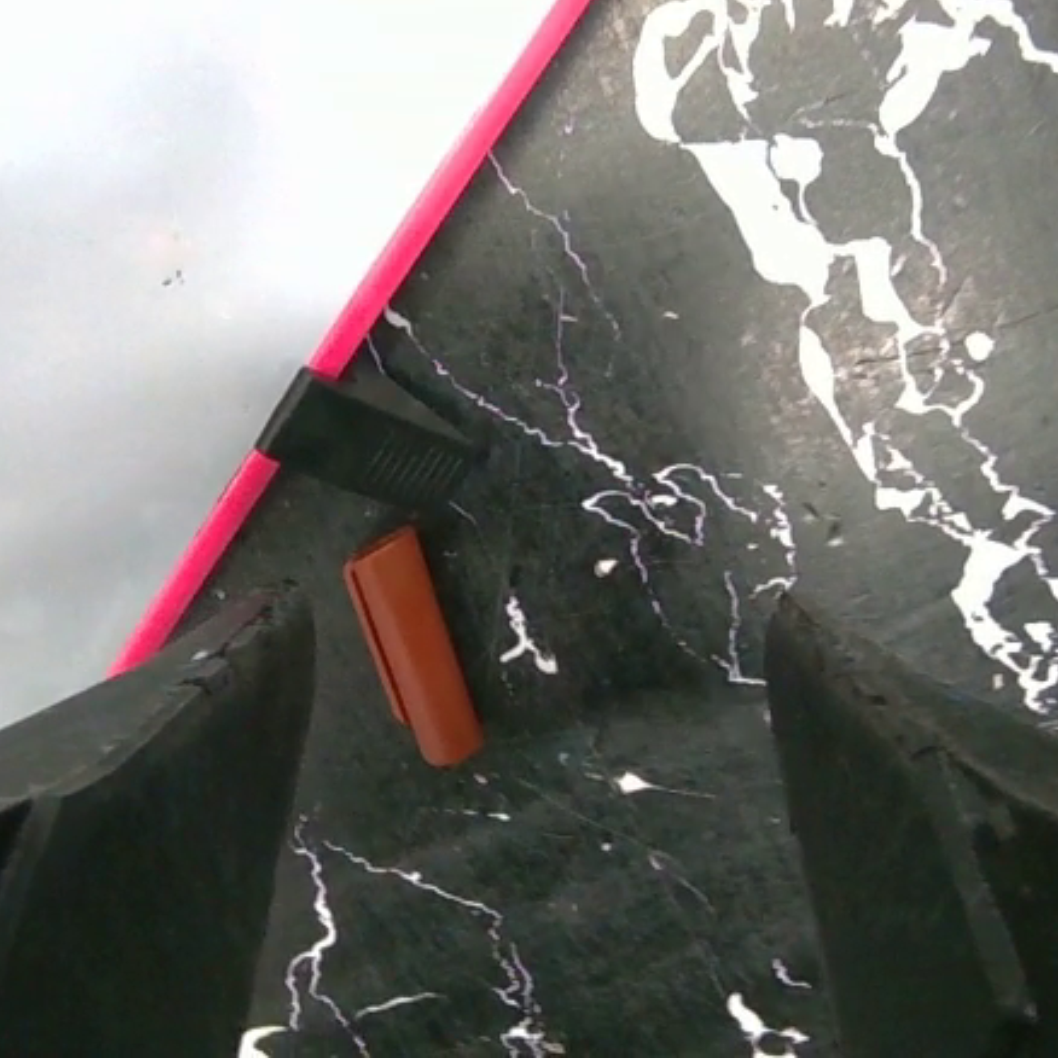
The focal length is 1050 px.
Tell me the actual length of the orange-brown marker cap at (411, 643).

Maybe 4.2 centimeters.

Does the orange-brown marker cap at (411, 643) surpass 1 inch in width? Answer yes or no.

No.

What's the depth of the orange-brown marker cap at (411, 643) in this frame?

Depth: 17.6 centimeters.

